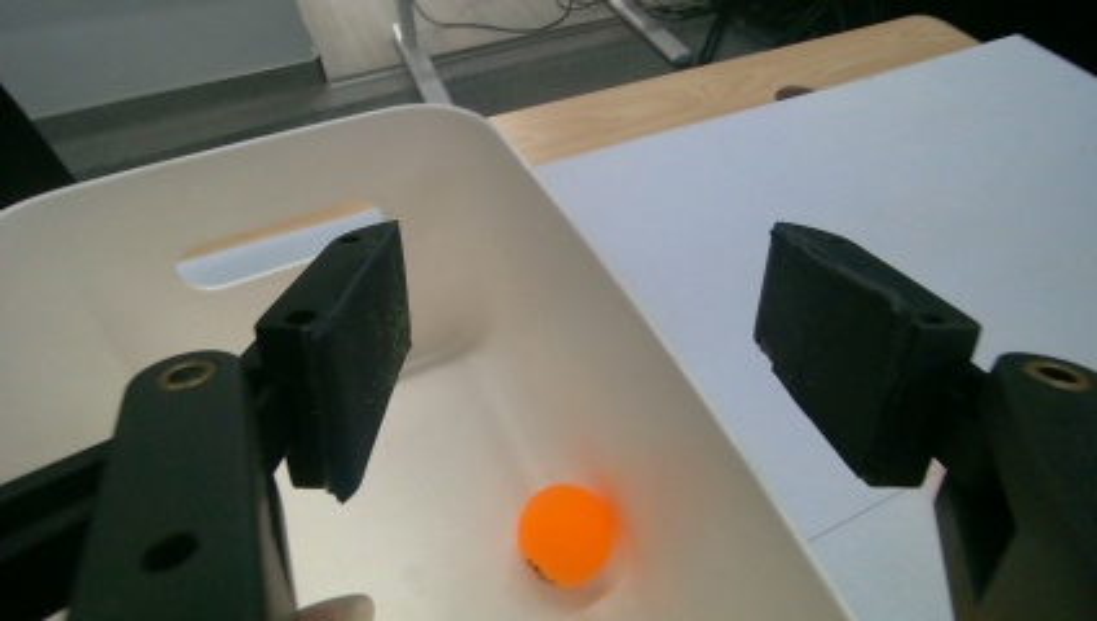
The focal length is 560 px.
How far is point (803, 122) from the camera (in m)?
0.473
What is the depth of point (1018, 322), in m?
0.350
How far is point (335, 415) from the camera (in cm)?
8.0
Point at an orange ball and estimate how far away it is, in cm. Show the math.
Location: (565, 534)
Opposite edges: (546, 581), (585, 491)
Size in pixels = sqrt((585 - 546)**2 + (581 - 491)**2) = 98 px
Physical size ~ 4.0 cm
Distance = focal length * physical size / size in pixels = 560 * 4.0 / 98 = 22.9 cm
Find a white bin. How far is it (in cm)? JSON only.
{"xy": [117, 278], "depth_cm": 21.0}
